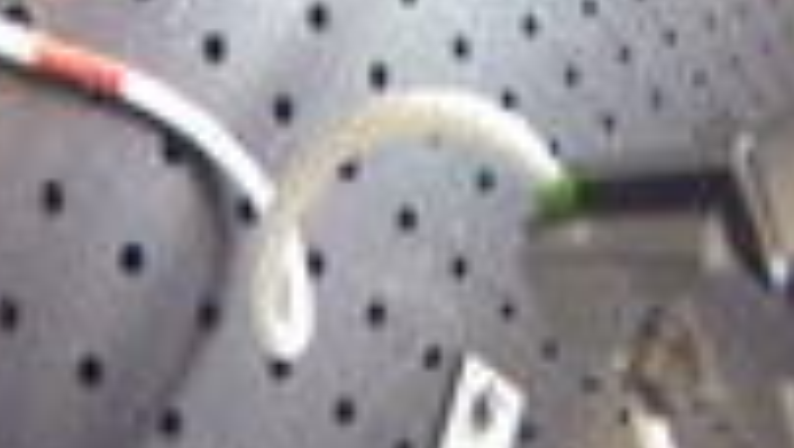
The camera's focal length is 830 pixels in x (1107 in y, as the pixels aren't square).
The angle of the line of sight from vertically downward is 36 degrees.
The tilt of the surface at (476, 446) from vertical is 89 degrees.
